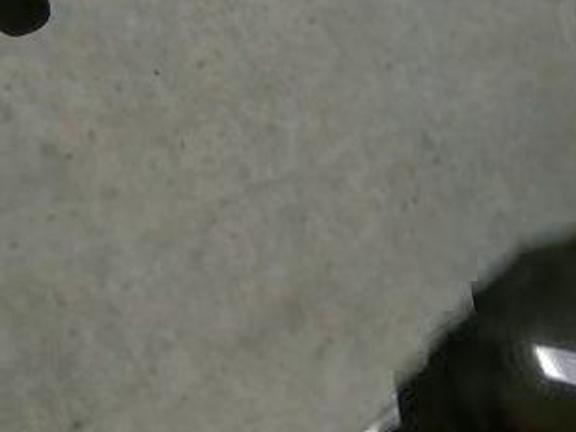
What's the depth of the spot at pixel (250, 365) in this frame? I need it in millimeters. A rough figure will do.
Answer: 743 mm.
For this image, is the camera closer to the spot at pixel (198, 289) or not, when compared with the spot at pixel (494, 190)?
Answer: Yes.
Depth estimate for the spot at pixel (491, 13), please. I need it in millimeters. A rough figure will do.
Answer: 1105 mm.
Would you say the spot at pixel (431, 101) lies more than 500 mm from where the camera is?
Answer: Yes.
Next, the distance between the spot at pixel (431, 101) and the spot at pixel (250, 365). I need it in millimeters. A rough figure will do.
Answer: 452 mm.
